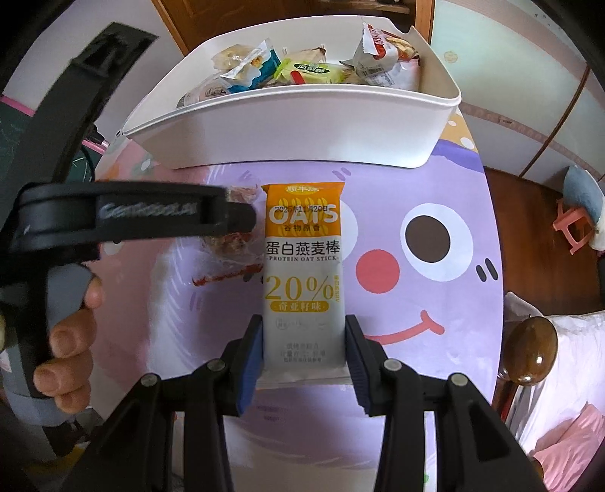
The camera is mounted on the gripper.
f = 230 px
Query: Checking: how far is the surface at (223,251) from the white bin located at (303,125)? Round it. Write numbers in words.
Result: twelve centimetres
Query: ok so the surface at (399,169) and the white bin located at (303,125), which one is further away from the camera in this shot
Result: the surface at (399,169)
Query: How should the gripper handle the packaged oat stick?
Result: It should hold the packet gently by its sides so that the contents are not crushed.
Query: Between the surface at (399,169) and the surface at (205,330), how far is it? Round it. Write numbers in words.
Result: twenty-two centimetres
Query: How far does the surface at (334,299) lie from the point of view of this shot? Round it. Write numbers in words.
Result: eleven centimetres
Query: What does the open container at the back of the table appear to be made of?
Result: It appears to be made of smooth, rigid plastic.
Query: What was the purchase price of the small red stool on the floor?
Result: The photo cannot tell.
